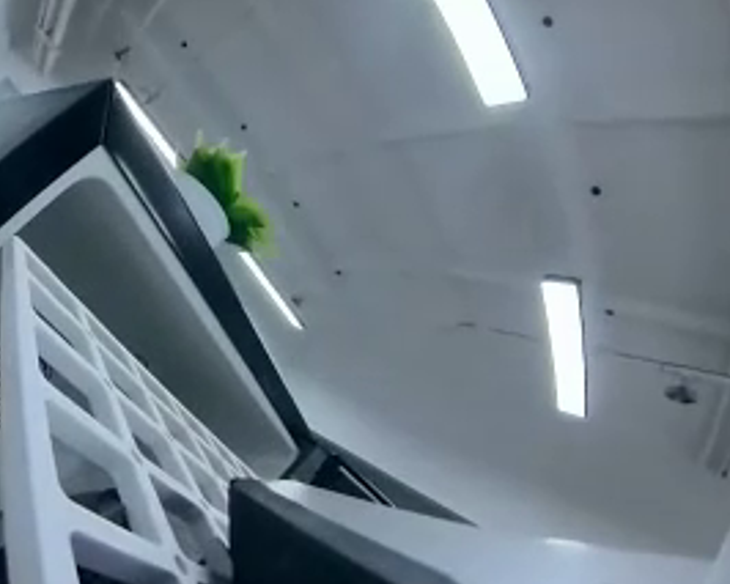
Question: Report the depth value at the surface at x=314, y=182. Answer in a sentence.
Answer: In camera coordinates, the surface at x=314, y=182 has a depth of 416cm.

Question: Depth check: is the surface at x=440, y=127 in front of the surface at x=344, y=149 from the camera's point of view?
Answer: Yes.

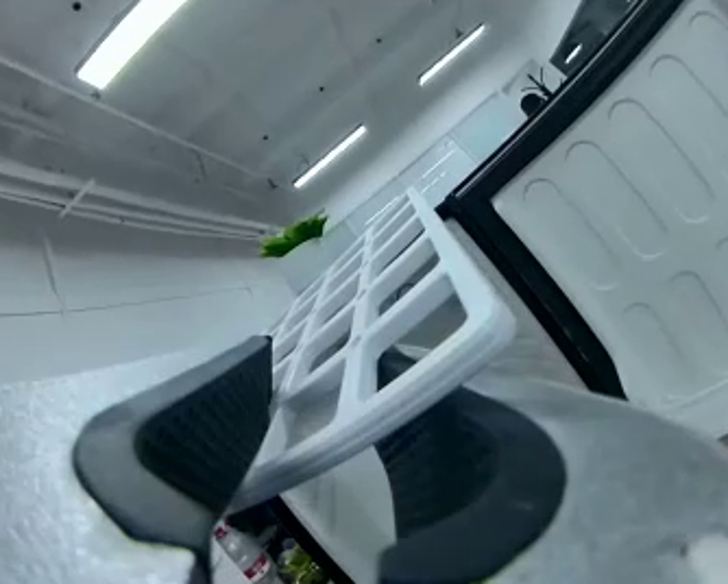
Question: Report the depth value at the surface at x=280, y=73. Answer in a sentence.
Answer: In camera coordinates, the surface at x=280, y=73 has a depth of 297cm.

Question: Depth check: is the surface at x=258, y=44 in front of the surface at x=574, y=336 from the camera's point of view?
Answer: No.

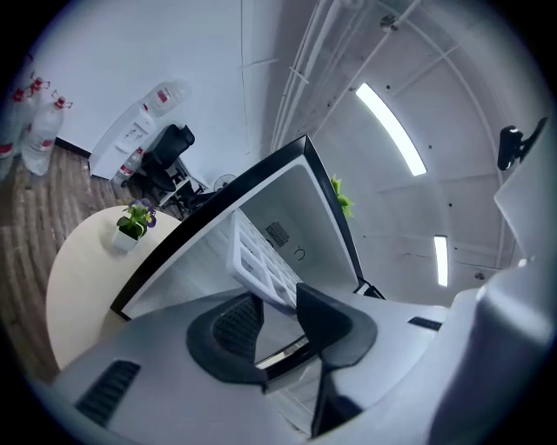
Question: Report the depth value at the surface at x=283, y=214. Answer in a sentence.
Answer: In camera coordinates, the surface at x=283, y=214 has a depth of 41cm.

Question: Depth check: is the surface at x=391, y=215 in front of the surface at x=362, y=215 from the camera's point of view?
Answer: Yes.

